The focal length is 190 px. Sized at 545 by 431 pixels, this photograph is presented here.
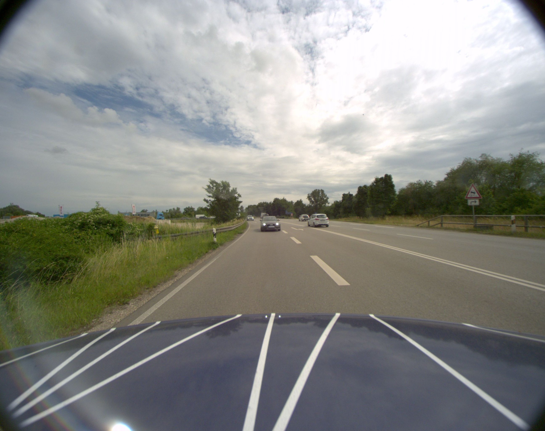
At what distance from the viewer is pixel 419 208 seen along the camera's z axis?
38.5m

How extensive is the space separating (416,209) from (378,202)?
11.3m

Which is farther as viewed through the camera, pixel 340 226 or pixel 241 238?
pixel 340 226

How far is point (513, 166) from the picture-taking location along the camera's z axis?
2721 cm

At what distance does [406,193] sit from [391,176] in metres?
8.33

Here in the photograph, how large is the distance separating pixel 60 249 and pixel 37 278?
33.9 inches

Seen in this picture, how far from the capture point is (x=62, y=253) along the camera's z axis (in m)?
5.15

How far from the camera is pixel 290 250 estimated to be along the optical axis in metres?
8.97

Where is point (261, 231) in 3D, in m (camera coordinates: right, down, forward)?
(-1.29, 1.40, 19.59)

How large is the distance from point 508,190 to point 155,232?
141ft

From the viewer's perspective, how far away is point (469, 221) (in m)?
24.0

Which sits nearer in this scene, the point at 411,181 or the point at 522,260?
the point at 522,260

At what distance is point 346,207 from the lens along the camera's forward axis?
184 feet

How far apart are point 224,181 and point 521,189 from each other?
3790cm

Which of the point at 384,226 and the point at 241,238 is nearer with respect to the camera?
the point at 241,238

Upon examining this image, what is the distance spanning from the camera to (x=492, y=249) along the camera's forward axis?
25.9ft

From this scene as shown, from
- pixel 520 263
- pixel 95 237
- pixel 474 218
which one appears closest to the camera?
pixel 520 263

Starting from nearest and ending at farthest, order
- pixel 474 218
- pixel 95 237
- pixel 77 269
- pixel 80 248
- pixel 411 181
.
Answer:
1. pixel 80 248
2. pixel 77 269
3. pixel 95 237
4. pixel 474 218
5. pixel 411 181

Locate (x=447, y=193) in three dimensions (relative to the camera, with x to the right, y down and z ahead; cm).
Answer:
(2903, -406, 3185)

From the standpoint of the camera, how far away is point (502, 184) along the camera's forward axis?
27195mm

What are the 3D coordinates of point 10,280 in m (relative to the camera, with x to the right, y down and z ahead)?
(-5.79, 1.37, 4.21)

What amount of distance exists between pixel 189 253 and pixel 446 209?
38.9 metres

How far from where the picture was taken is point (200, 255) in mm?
7869
